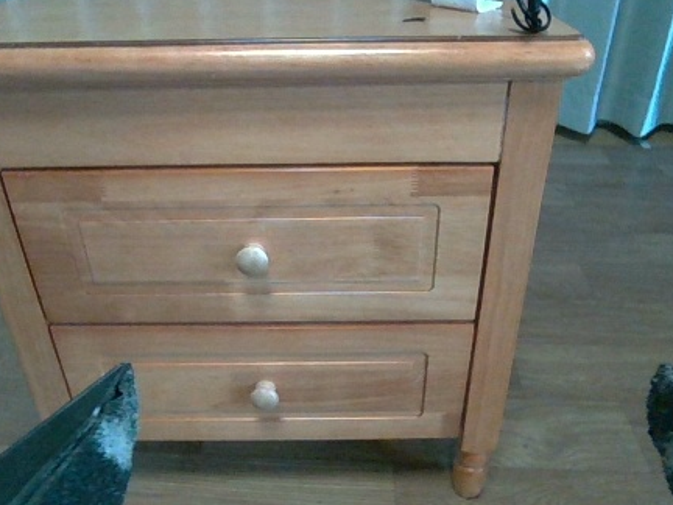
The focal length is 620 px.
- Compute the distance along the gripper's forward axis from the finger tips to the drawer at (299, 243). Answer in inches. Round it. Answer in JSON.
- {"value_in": 14}
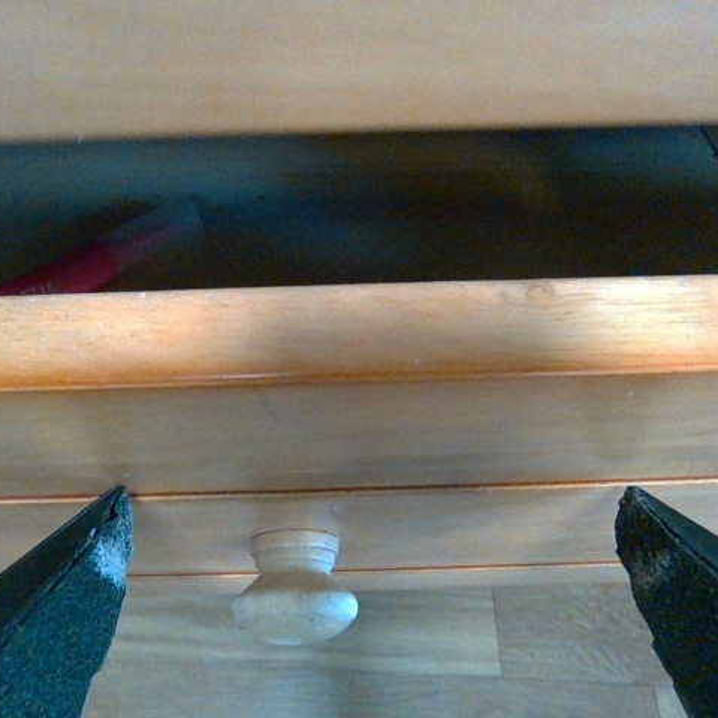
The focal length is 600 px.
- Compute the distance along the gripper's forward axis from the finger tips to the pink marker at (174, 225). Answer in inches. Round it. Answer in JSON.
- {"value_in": 5}
